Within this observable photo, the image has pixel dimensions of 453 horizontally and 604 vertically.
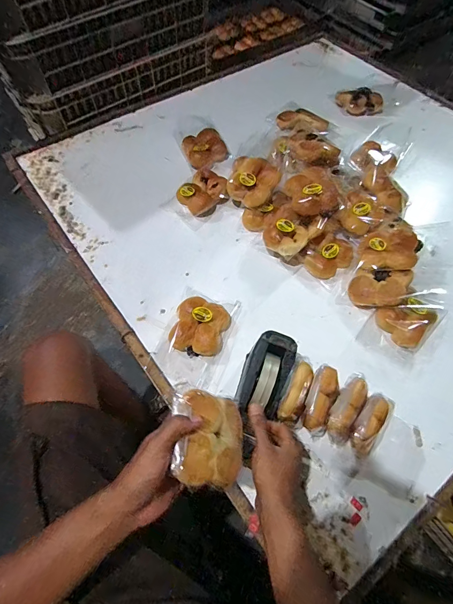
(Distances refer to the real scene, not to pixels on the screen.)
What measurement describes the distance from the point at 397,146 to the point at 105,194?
0.787 m

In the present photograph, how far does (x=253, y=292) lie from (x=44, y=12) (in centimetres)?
78.1

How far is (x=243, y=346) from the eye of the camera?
0.680 m

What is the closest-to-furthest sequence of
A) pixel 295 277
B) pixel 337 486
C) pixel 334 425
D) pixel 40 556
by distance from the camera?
pixel 40 556
pixel 334 425
pixel 337 486
pixel 295 277

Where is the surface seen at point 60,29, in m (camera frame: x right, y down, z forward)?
(-0.392, -0.643, 0.790)

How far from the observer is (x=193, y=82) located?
108.4cm

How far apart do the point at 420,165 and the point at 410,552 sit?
0.971 meters

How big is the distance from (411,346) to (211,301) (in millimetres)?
406

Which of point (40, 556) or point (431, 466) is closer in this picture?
point (40, 556)

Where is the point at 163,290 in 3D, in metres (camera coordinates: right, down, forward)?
(-0.139, -0.025, 0.733)

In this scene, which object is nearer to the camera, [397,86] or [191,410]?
[191,410]

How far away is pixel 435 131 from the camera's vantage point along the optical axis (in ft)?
3.152

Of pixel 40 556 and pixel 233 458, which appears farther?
pixel 233 458

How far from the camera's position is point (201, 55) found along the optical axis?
41.13 inches

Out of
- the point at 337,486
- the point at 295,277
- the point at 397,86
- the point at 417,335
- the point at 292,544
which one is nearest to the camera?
the point at 292,544

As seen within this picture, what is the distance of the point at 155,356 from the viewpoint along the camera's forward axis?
0.652 m

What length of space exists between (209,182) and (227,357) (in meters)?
0.444

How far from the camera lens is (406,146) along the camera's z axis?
0.909 metres

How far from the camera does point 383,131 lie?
3.084 feet

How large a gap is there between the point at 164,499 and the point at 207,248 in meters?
0.533

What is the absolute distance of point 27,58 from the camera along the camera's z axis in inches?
31.07

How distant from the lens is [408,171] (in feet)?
2.998

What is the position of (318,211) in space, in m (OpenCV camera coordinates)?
(0.199, -0.197, 0.724)
